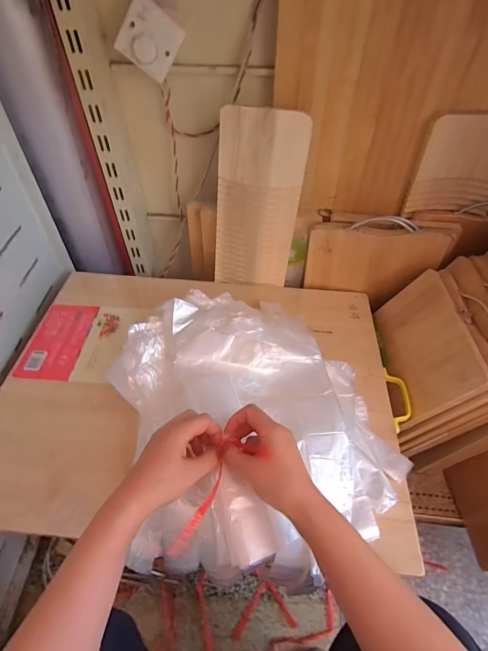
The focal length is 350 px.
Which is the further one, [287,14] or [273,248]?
[273,248]

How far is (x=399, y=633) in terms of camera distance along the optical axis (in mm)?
295

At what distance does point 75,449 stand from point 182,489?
0.26 meters

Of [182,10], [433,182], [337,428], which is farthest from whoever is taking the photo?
[433,182]

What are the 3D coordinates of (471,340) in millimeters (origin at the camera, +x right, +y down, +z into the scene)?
(358, 23, 552)

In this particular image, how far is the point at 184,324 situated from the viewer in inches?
22.50

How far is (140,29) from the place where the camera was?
534mm

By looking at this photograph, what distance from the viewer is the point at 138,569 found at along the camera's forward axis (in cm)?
43.3

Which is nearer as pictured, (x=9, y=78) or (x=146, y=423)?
(x=146, y=423)

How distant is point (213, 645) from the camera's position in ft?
2.22

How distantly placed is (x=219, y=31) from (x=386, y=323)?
598 mm

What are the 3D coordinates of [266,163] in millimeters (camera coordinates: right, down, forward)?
(41, -289, 626)

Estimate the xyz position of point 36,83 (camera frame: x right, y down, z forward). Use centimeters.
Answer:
(-36.1, -42.0, 61.1)

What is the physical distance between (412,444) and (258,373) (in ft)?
1.09

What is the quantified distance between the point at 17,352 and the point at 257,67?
679 mm

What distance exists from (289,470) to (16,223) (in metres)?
0.67

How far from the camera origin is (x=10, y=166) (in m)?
0.64

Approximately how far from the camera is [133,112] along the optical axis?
0.69m

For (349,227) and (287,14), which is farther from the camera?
(349,227)

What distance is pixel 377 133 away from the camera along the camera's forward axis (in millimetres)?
634

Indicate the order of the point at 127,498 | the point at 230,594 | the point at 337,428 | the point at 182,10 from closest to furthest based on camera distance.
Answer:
the point at 127,498, the point at 337,428, the point at 182,10, the point at 230,594

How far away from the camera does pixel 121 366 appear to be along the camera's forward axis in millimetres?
553

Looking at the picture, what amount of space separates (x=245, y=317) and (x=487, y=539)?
60.1 centimetres
